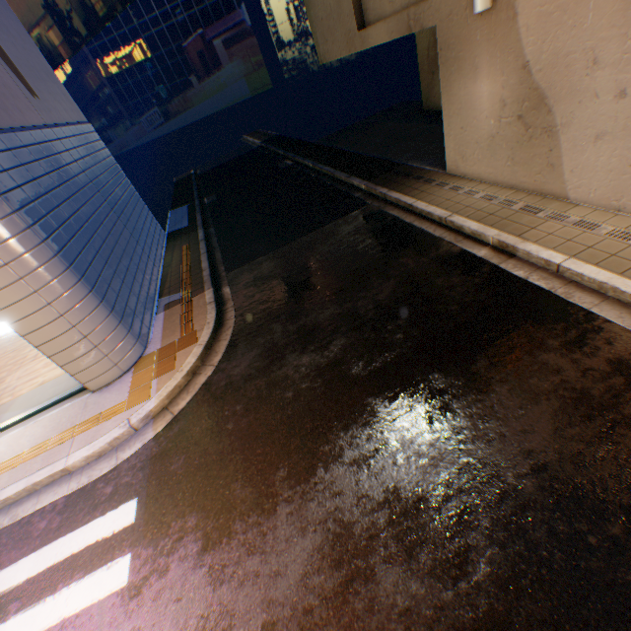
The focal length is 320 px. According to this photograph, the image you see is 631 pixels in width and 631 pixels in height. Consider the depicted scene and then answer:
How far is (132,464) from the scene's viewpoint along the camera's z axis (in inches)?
200

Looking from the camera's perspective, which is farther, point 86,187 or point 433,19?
point 86,187

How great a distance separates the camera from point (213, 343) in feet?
22.4

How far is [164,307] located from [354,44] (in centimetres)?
1017

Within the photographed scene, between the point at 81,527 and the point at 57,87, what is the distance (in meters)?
12.5

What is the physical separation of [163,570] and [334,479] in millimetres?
2273

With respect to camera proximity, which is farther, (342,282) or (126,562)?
(342,282)

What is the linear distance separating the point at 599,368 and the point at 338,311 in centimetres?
394

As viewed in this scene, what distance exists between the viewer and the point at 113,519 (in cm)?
445

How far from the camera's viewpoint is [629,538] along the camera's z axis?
2.69 metres

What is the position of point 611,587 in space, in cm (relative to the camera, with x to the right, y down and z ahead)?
(237, 217, 252)

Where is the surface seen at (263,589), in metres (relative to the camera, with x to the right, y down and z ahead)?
(-0.54, 2.83, 3.27)

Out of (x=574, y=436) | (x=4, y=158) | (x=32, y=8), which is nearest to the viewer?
(x=574, y=436)

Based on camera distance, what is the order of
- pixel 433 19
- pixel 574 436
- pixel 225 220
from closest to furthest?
pixel 574 436 < pixel 433 19 < pixel 225 220

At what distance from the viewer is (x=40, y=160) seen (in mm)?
6707

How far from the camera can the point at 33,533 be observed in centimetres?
471

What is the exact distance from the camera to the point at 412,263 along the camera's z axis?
262 inches

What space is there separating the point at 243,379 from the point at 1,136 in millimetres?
6261

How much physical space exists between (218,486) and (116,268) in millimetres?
5944

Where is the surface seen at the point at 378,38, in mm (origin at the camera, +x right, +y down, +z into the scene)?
(1784, -7882, 8992)

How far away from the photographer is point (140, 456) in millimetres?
5148

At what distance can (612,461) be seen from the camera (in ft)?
10.2

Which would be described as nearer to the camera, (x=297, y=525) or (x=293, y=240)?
(x=297, y=525)
